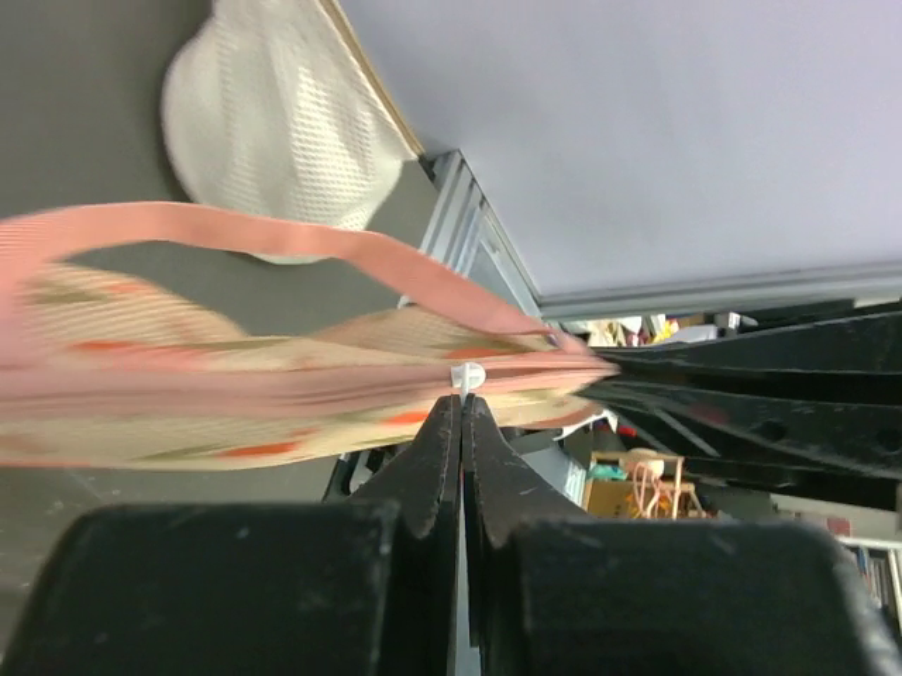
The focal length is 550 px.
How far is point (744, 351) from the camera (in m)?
0.202
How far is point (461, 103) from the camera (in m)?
0.592
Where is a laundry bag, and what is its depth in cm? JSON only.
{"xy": [283, 127], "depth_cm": 31.8}
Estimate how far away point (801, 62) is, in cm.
47.3
